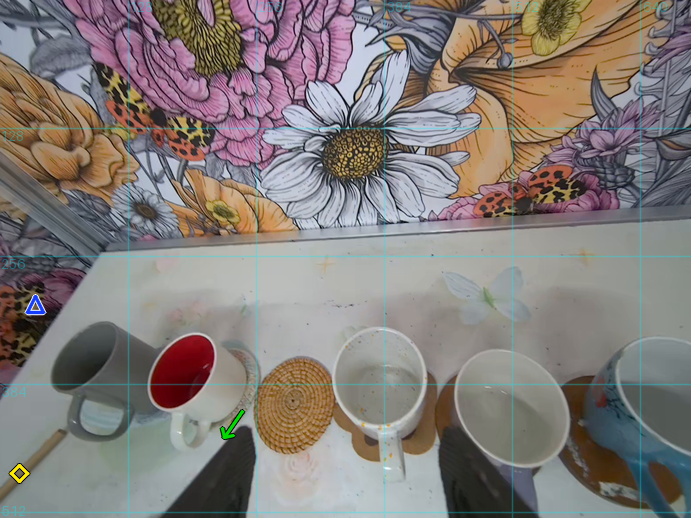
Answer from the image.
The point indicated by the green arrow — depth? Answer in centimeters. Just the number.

37.1

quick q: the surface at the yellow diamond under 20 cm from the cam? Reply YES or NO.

NO

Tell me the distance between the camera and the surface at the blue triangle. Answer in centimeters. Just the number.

59.2

